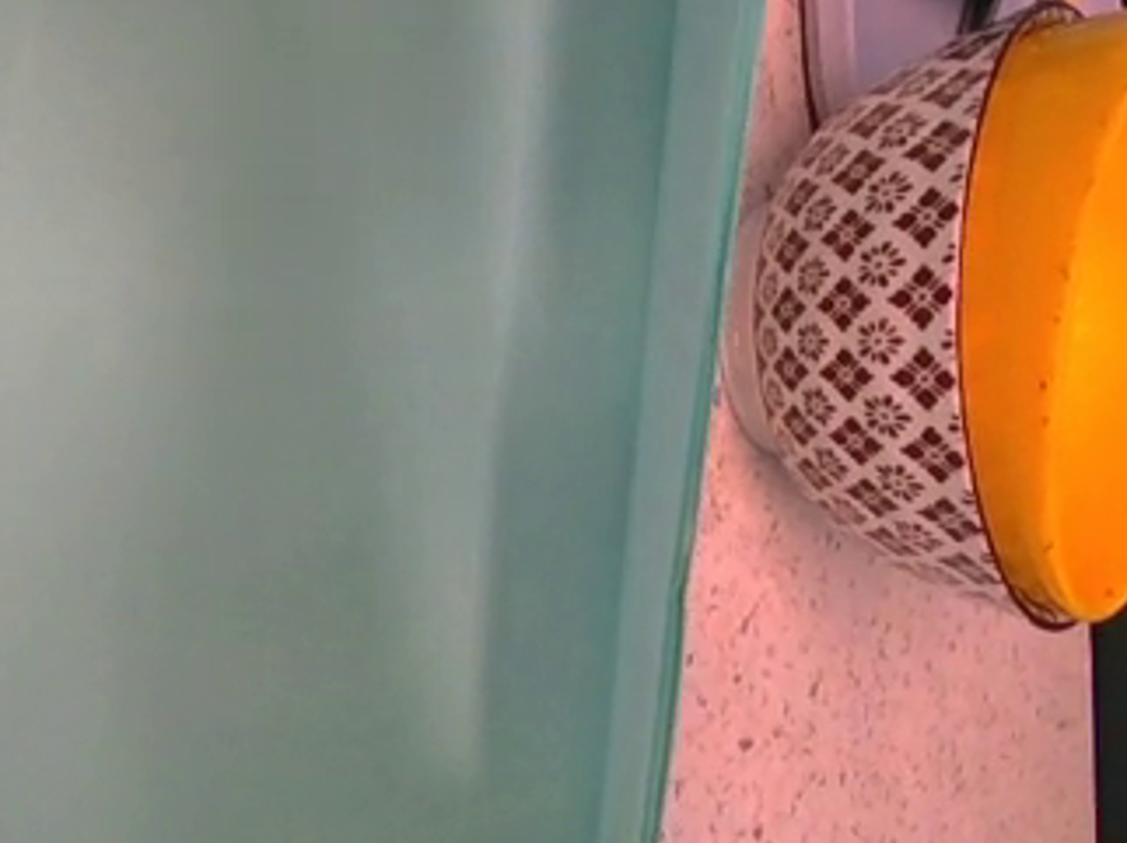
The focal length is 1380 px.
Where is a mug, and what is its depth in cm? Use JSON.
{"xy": [985, 285], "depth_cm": 20.8}
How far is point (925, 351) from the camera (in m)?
0.213
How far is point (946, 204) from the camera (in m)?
0.211
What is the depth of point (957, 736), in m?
0.380
